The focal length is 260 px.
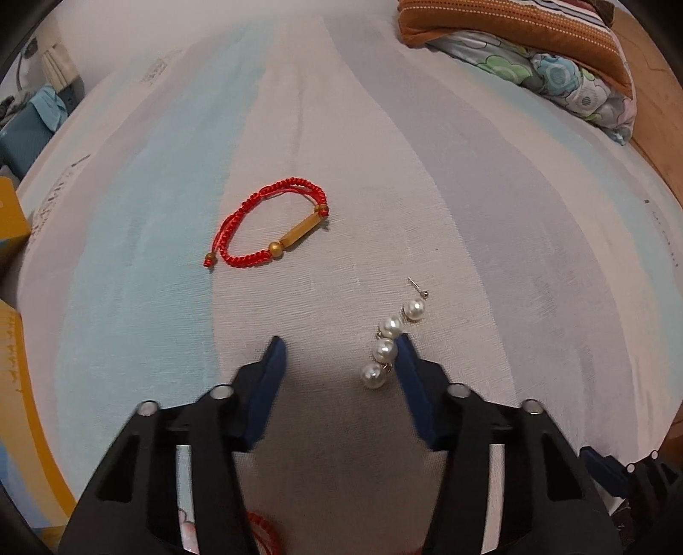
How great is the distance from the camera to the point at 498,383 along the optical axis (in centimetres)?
10.9

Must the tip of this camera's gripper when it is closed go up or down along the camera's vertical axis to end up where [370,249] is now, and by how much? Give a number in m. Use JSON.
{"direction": "up", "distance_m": 0.052}

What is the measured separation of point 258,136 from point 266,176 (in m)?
0.068

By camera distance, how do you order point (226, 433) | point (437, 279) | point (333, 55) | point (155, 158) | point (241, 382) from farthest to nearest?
point (333, 55) > point (155, 158) > point (437, 279) > point (241, 382) > point (226, 433)

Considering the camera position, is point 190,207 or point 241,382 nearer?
point 241,382

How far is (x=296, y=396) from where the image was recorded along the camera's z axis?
108 millimetres

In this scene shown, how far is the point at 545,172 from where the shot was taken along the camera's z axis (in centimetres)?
19.7

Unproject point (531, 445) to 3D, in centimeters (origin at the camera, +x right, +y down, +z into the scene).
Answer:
(5.2, 4.5, 4.6)

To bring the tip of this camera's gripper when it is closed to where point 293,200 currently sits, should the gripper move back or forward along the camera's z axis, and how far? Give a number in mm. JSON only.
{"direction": "forward", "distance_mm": 27}

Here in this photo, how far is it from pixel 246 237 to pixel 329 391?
0.313ft

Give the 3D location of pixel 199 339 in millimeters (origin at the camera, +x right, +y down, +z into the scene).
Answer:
(-71, 30, 117)

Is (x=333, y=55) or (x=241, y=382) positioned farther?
(x=333, y=55)

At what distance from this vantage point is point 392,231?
14.9 centimetres

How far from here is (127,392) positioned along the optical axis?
101mm

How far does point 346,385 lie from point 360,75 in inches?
15.83

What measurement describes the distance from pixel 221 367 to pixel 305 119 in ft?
0.756

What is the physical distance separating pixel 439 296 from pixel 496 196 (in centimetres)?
10.8

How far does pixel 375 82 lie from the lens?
0.289 meters

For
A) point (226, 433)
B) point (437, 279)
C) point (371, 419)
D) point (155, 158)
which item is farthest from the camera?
point (155, 158)

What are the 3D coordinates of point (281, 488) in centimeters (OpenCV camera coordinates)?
(-2.6, 9.3, 8.8)

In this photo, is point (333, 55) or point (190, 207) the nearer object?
point (190, 207)

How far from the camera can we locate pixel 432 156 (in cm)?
18.9

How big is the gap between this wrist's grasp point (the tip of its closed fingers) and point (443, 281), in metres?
0.066

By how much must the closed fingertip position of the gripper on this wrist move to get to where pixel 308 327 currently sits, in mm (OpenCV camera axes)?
(-15, -13, -9)

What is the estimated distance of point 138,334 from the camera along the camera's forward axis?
11.7 centimetres

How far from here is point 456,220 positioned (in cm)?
15.6
